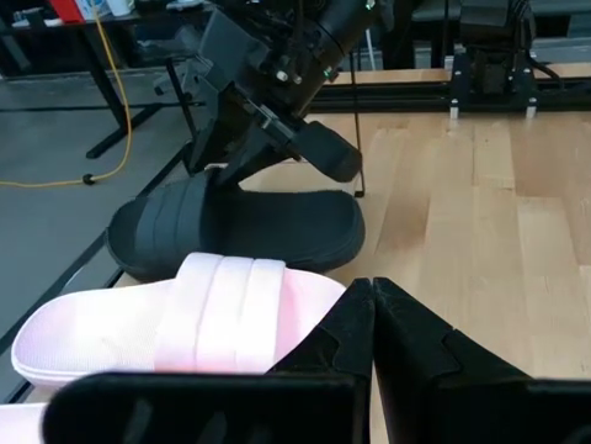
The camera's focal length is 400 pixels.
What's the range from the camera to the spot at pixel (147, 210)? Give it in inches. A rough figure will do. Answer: 14 in, roughly.
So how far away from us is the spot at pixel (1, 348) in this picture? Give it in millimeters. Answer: 1696 mm from the camera.
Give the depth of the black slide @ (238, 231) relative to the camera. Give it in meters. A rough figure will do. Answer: It's 0.35 m away.
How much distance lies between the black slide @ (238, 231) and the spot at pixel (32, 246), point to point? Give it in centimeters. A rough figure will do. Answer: 229 cm
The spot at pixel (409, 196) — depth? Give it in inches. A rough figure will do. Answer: I'd say 18 in.
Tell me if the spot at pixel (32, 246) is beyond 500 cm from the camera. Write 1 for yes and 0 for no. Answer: 0
